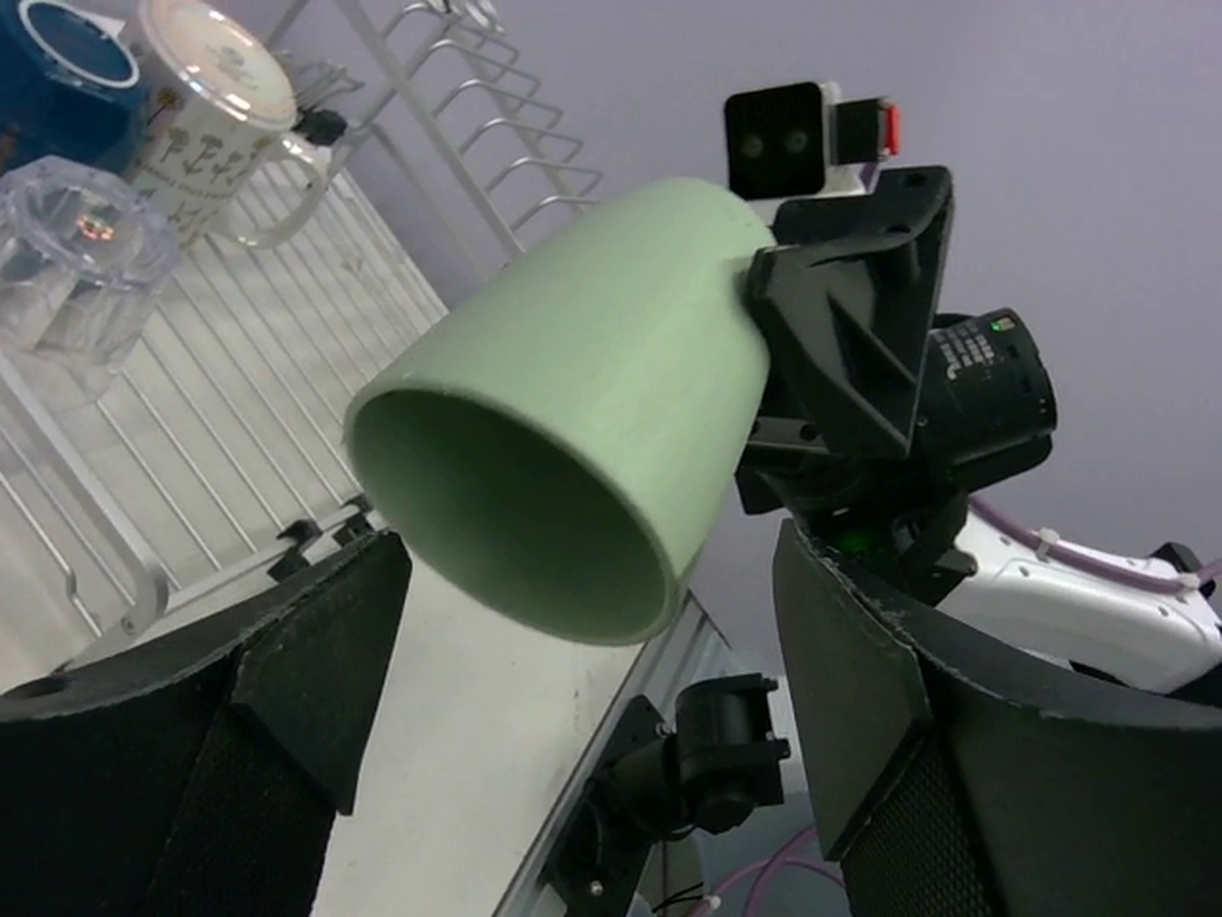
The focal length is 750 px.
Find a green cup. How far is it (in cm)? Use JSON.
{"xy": [634, 362], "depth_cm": 14.4}
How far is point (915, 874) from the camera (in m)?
0.092
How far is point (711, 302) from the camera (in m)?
0.162
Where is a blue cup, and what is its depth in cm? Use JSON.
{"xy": [69, 86], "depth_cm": 31.5}
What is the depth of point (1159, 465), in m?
0.656
